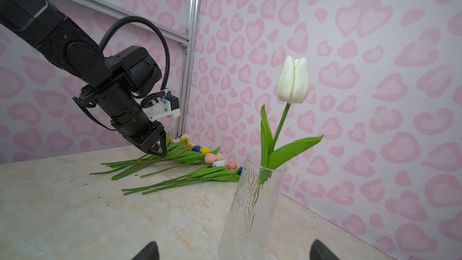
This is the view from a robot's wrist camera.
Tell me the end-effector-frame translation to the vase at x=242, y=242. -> 1.8 centimeters right, 16.5 centimeters down and 13.1 centimeters forward
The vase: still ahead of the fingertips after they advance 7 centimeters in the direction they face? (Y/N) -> Y
